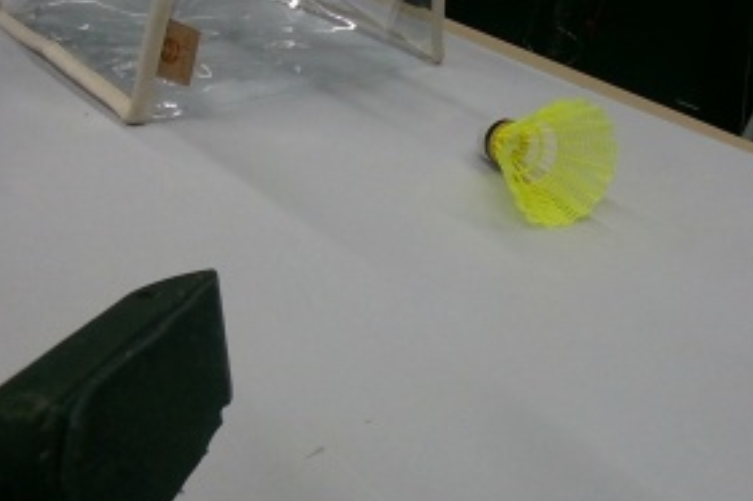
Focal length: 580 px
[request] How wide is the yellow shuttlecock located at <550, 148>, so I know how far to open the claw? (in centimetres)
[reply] Around 5.8 cm, I'd say.
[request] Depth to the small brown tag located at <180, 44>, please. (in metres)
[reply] I'd say 0.312 m.
